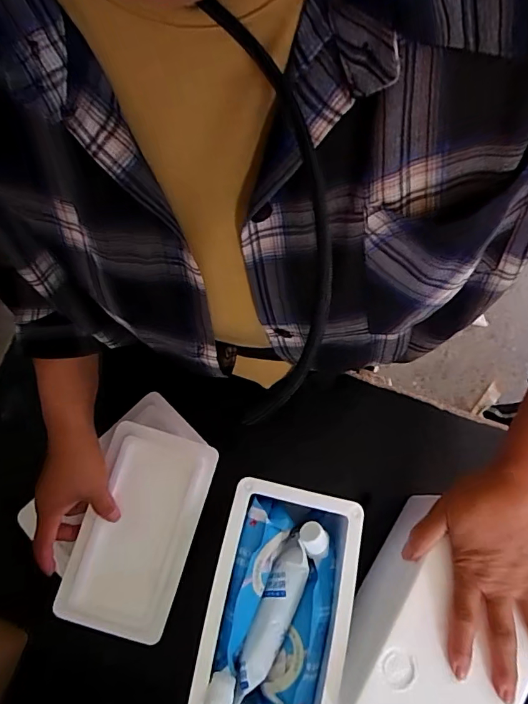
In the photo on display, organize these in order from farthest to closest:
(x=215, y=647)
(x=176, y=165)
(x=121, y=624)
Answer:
(x=121, y=624)
(x=215, y=647)
(x=176, y=165)

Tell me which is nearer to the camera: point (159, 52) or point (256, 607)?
point (159, 52)

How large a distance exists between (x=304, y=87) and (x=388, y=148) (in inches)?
1.74

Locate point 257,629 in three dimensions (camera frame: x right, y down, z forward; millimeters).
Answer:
(-6, 258, 424)

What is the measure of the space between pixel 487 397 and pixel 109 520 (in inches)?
49.46

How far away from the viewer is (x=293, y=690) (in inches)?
16.03

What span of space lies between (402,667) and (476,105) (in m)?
0.425

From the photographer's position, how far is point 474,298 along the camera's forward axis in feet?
1.009

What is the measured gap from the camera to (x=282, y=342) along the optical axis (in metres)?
0.326

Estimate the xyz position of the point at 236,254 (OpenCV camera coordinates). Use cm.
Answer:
(-1.6, -5.7, 26.5)

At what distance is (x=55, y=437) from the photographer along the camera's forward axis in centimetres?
46.2

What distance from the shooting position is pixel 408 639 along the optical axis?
39.7cm

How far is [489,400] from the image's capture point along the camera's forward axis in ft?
4.625

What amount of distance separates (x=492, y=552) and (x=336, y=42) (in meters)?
0.393

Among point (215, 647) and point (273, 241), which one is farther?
point (215, 647)

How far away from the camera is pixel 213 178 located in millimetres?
225

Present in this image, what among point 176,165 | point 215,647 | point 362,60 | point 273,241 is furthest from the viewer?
point 215,647

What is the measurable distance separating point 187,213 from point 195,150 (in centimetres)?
3.8

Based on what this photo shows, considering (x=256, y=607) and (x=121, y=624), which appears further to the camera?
(x=121, y=624)

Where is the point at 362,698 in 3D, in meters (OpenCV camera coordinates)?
(0.083, 0.291, 0.383)

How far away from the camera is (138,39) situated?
0.182 metres

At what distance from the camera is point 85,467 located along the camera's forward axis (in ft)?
1.532

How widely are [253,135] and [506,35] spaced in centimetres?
10.3
